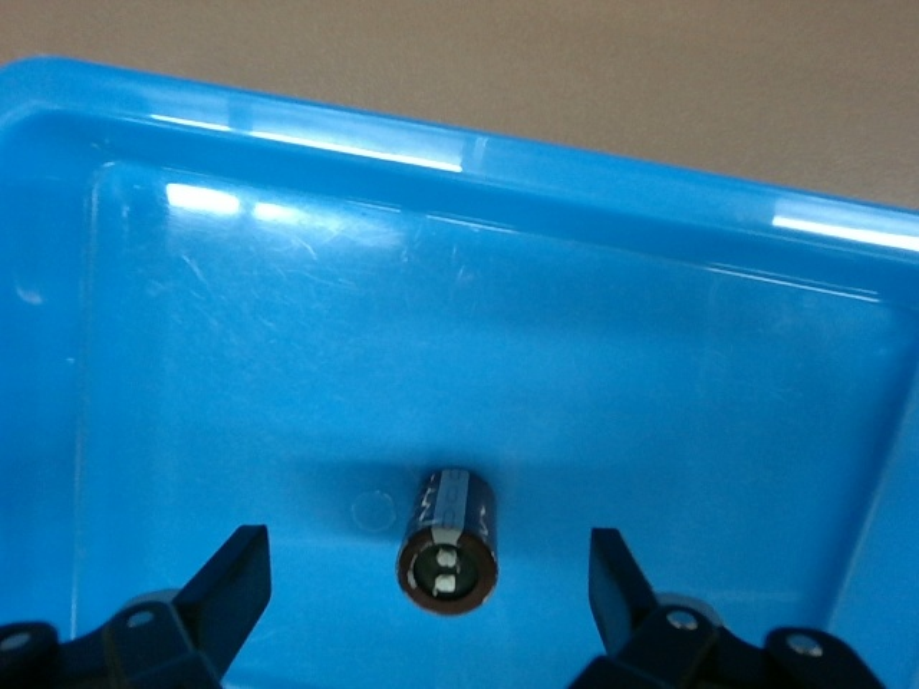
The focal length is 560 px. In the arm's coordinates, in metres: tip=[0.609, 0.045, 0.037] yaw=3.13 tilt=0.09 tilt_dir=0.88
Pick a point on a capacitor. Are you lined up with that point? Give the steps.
Capacitor: pixel (447, 543)
Where the gripper would land: (429, 561)
Gap right in the image ≈ 0.005 m
Gap up in the image ≈ 0.007 m
Image right, in the arm's axes = (cos(yaw), sin(yaw)) = (cos(3.13), sin(3.13)) = (-1.000, 0.012)
Image up, in the arm's axes = (-sin(yaw), cos(yaw)) = (-0.012, -1.000)
Move = gap right * image right + gap up * image up = 0.005 * (-1.000, 0.012) + 0.007 * (-0.012, -1.000) = (-0.005, -0.007) m
Goal = tip + move = (0.609, 0.045) + (-0.005, -0.007) = (0.604, 0.038) m
Length of the move = sqrt((-0.005)^2 + (-0.007)^2) = 0.009 m
Lined up (within 0.02 m)? 0.009 < 0.02, so yes
